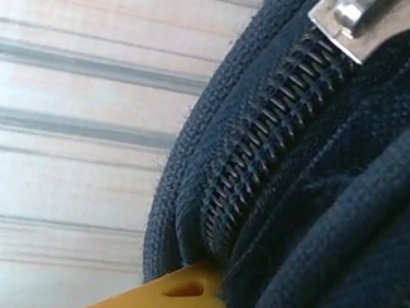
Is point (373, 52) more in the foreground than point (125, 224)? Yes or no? yes
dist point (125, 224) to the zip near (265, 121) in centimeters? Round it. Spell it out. sixty-six centimetres
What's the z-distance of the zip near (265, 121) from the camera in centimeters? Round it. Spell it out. seven centimetres
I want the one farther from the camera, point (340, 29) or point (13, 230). point (13, 230)
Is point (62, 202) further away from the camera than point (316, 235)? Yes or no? yes
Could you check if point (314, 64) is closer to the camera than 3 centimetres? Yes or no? no
